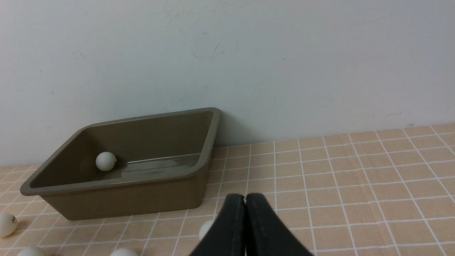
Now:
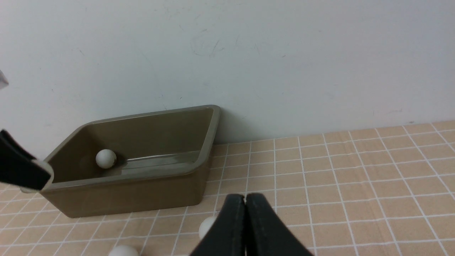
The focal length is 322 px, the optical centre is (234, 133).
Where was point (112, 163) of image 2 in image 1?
[112, 166]
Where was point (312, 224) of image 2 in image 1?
[313, 227]
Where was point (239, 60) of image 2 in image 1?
[239, 63]
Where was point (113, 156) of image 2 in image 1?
[113, 159]
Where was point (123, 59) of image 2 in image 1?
[124, 62]
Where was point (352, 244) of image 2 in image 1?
[352, 247]
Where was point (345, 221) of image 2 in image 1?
[345, 224]
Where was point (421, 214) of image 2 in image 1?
[421, 218]
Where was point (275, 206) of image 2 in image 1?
[275, 209]
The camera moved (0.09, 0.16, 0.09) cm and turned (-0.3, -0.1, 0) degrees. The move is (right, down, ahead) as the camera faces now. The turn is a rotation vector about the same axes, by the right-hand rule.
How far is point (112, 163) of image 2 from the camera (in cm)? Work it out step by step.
Same point in image 1: (112, 166)
Lens distortion: small
Without the rotation = (112, 166) rotated by (0.3, 0.1, 0) degrees = (113, 164)
Parallax in x = 113 - 112 = 1 px, too small to triangulate
Estimated depth ~ 66.5 cm
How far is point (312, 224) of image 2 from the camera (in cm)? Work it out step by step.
Same point in image 1: (313, 227)
Lens distortion: small
Without the rotation = (313, 227) rotated by (0.3, 0.1, 0) degrees = (313, 225)
Parallax in x = 313 - 312 = 1 px, too small to triangulate
Estimated depth ~ 44.2 cm
